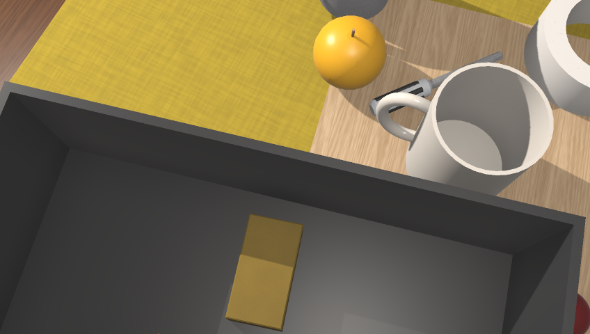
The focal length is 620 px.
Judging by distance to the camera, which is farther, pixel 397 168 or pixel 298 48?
pixel 298 48

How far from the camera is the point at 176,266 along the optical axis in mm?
504

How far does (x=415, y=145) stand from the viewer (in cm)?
48.9

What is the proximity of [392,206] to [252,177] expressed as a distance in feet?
0.36

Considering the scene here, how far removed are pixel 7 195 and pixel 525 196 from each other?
414 millimetres

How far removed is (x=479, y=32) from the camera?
1.877 feet

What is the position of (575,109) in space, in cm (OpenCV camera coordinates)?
(24.7, -5.0, 54.0)

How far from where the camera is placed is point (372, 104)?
1.753 feet

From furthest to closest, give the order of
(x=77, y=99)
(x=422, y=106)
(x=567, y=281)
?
(x=422, y=106), (x=77, y=99), (x=567, y=281)

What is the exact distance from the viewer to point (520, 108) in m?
0.47

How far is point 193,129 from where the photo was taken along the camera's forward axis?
41.5 cm

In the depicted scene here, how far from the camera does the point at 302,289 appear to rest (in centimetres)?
49.8

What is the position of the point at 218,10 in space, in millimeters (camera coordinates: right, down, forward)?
(-72, -147, 580)

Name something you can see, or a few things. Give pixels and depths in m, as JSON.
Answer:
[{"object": "mug", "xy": [475, 128], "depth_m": 0.539}, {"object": "block", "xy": [265, 273], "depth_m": 0.471}]

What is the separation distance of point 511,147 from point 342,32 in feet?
0.55

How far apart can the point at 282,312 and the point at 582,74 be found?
311 mm

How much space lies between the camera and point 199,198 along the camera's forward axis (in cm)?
52.1

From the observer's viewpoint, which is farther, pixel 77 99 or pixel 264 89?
pixel 264 89
